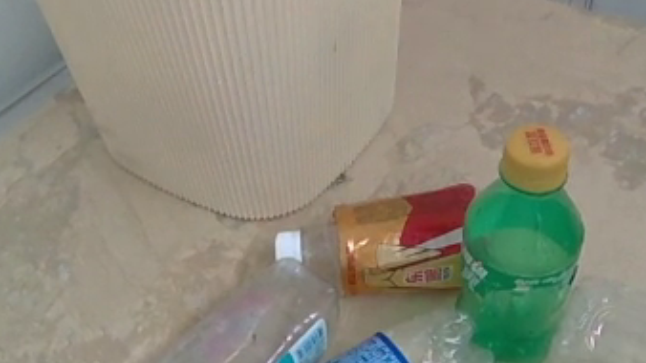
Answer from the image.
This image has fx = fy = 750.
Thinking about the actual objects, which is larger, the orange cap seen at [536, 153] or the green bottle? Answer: the green bottle
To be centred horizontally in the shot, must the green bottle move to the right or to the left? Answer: left
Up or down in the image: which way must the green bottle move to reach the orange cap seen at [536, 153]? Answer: up
